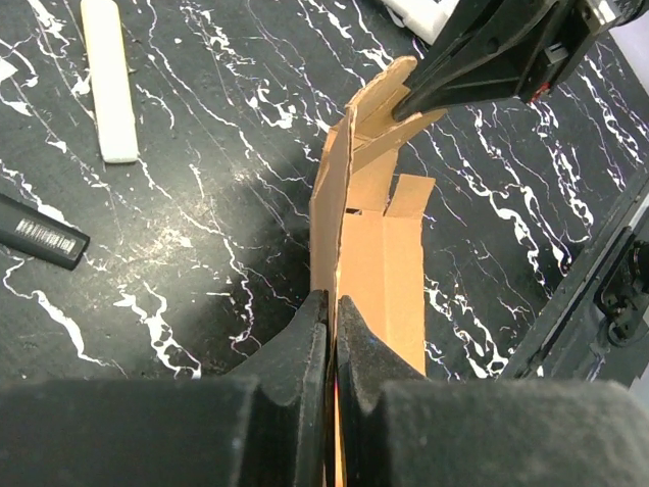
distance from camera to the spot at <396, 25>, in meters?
0.453
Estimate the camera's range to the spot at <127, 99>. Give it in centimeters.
31.7
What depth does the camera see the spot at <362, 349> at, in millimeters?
93
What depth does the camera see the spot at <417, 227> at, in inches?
14.6
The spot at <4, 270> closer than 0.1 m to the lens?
no
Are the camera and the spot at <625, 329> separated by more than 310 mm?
yes
